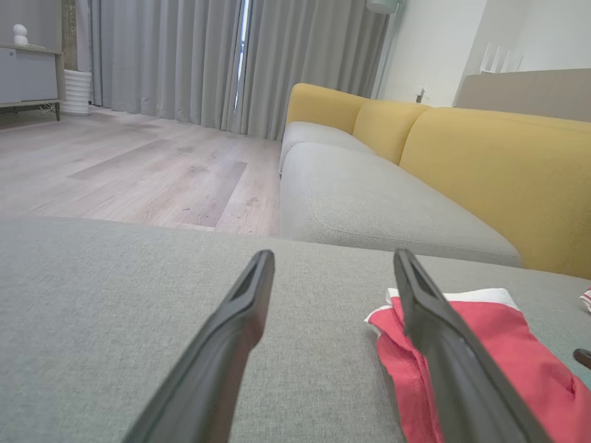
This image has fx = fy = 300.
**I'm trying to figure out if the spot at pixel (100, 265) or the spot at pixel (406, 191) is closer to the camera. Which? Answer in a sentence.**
Between the spot at pixel (406, 191) and the spot at pixel (100, 265), the nearer to the camera turns out to be the spot at pixel (100, 265).

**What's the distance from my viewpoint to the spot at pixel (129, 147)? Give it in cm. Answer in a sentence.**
Seen from the camera, the spot at pixel (129, 147) lies at a depth of 213.4cm.

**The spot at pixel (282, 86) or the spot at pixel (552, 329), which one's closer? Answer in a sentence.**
Depth-wise, of the spot at pixel (552, 329) and the spot at pixel (282, 86), the nearer is the spot at pixel (552, 329).

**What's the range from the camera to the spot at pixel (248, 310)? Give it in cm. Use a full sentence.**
The distance from the camera to the spot at pixel (248, 310) comes out to 8.0cm.

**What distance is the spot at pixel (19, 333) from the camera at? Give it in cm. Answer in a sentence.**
In camera coordinates, the spot at pixel (19, 333) has a depth of 22.1cm.

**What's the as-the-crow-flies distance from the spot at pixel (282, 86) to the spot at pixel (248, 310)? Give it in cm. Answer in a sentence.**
The spot at pixel (248, 310) lies at a distance from the spot at pixel (282, 86) of about 369.7cm.

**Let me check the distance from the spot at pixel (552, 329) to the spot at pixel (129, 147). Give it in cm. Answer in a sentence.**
Taking depth into account, the spot at pixel (552, 329) and the spot at pixel (129, 147) are 237.5cm apart.

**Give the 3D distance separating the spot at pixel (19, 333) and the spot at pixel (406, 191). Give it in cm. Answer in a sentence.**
The Euclidean distance from the spot at pixel (19, 333) to the spot at pixel (406, 191) measures 85.8cm.

